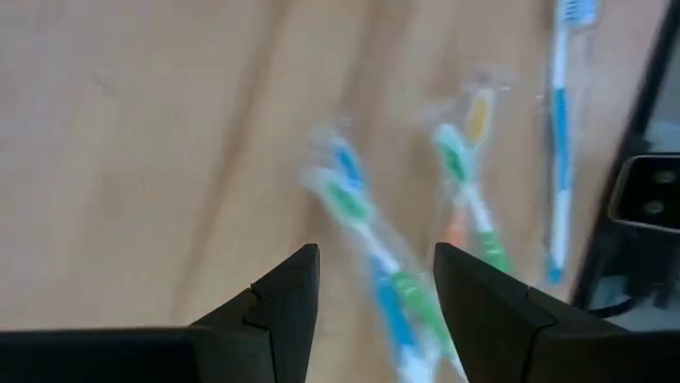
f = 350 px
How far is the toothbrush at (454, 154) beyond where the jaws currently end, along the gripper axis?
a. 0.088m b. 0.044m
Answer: a
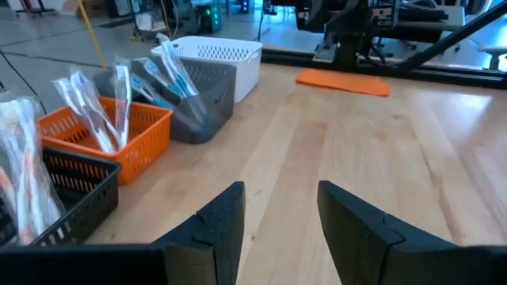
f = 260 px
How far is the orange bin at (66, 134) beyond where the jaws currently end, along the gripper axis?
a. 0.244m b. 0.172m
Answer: a
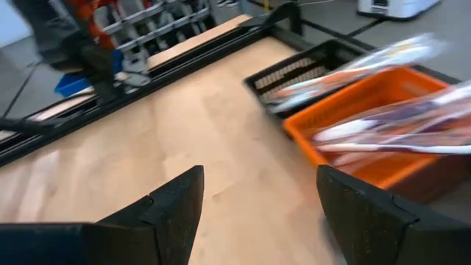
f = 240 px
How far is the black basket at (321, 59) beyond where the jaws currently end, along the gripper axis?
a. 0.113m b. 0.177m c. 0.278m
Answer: c
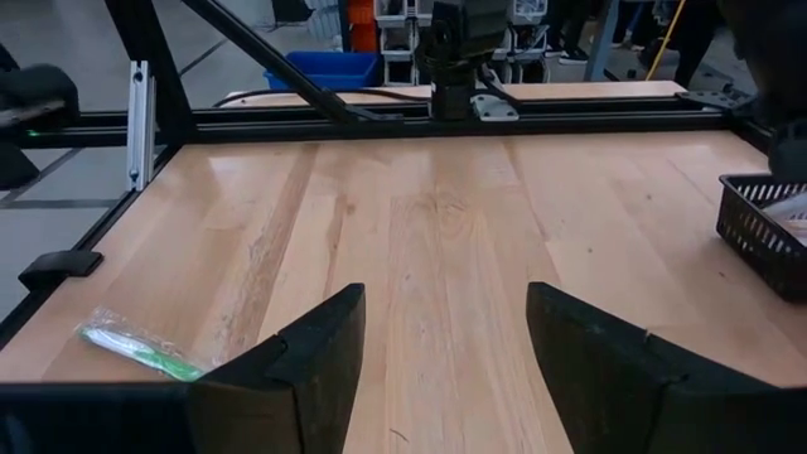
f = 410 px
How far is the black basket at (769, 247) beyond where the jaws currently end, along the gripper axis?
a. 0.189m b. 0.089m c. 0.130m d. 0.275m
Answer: a
